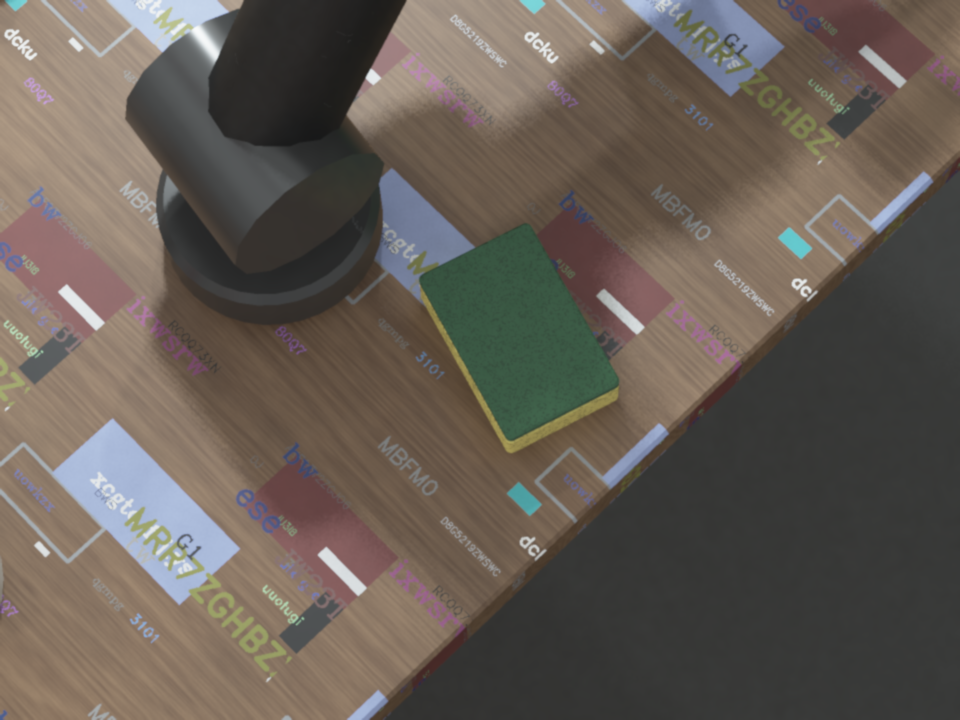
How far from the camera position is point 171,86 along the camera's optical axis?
121.0 centimetres

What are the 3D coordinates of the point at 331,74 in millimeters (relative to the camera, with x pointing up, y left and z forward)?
(119, 62, 1158)

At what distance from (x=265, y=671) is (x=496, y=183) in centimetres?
26.0

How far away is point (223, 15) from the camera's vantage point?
1.219 metres

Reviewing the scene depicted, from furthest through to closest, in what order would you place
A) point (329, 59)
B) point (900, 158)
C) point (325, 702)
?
point (900, 158)
point (325, 702)
point (329, 59)

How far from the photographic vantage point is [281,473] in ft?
4.239

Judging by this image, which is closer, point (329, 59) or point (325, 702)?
point (329, 59)

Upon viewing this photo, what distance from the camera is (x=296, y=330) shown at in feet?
4.313

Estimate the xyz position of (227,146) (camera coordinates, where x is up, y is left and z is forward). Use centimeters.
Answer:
(9.2, 10.9, 119.8)

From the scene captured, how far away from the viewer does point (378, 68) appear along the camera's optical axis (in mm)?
1358

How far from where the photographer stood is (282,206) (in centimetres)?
119.8

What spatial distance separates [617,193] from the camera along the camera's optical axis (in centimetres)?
133.4

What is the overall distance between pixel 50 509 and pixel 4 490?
0.024m

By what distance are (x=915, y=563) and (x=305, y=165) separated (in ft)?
2.920

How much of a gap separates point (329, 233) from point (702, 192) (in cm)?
19.1

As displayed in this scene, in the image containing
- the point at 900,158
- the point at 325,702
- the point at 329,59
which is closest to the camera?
the point at 329,59

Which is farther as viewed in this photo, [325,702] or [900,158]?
[900,158]

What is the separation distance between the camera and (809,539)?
1969mm

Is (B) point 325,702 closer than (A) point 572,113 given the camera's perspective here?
Yes

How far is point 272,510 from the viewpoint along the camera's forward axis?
1.286 meters

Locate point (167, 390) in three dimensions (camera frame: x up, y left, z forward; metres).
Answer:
(-0.014, 0.147, 1.306)

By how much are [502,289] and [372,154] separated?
0.367ft

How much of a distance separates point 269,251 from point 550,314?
0.140m
